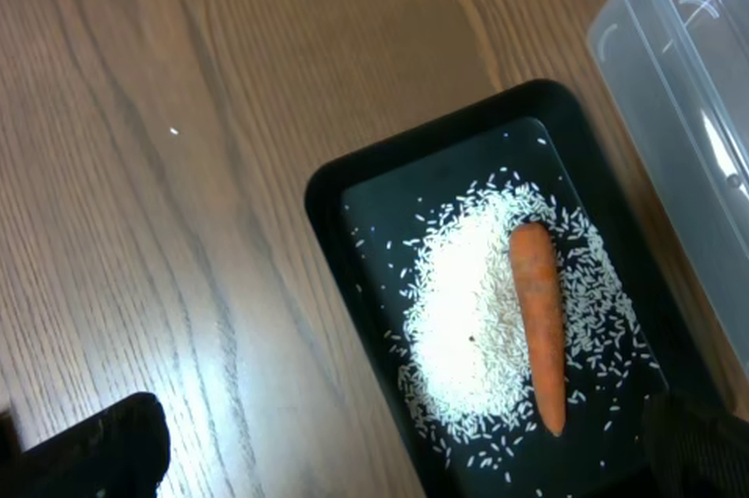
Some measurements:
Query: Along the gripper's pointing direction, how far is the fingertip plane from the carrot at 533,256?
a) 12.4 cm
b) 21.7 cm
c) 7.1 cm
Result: b
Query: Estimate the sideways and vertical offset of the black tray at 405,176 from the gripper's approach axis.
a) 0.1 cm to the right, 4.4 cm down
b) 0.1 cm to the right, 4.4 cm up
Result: a
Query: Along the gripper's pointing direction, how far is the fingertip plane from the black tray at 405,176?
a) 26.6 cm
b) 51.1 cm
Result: a
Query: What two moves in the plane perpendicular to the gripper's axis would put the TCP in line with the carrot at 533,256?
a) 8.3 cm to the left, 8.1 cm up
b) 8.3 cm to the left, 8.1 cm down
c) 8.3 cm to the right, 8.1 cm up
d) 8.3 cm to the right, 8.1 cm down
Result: d
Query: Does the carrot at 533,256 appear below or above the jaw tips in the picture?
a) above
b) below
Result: a
